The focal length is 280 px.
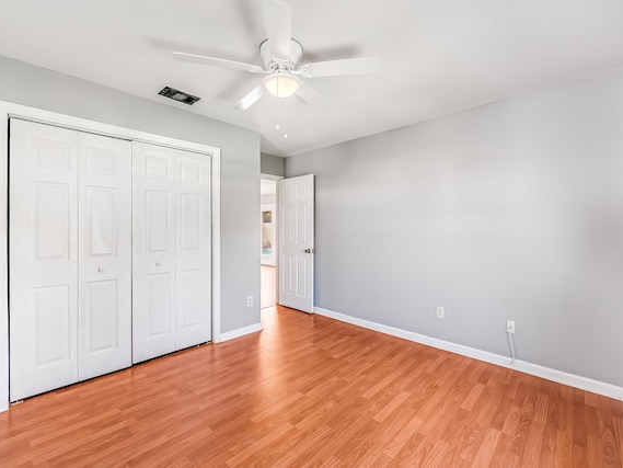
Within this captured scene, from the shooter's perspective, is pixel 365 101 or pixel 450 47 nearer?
pixel 450 47

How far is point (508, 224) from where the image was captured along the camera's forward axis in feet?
8.42

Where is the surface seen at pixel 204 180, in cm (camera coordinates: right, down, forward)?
(-117, -59, 308)

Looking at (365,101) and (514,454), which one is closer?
(514,454)

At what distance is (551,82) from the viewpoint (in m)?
2.28

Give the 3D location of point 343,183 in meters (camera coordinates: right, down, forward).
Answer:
(0.44, -0.70, 3.91)

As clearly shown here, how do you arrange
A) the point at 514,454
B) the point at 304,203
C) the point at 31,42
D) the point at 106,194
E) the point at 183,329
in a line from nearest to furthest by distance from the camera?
1. the point at 514,454
2. the point at 31,42
3. the point at 106,194
4. the point at 183,329
5. the point at 304,203

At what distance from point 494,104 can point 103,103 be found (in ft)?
11.5

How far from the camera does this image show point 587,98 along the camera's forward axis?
2199 mm

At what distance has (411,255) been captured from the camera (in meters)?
3.23

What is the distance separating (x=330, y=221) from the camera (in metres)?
4.08

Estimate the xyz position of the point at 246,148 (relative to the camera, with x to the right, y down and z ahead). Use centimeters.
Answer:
(-79, -104, 344)

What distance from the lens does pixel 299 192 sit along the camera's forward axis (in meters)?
4.38

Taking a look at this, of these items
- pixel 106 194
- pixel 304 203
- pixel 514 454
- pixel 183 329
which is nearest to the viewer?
pixel 514 454

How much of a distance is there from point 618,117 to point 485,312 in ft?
6.05

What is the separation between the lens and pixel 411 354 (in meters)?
2.86

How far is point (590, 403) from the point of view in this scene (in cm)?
203

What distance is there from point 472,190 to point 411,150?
81 cm

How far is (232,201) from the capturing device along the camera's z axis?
3.30 m

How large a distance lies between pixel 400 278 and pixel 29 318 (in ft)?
11.1

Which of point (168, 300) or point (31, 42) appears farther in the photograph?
point (168, 300)

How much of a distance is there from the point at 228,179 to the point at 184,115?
0.77 m

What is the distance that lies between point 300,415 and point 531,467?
132 cm
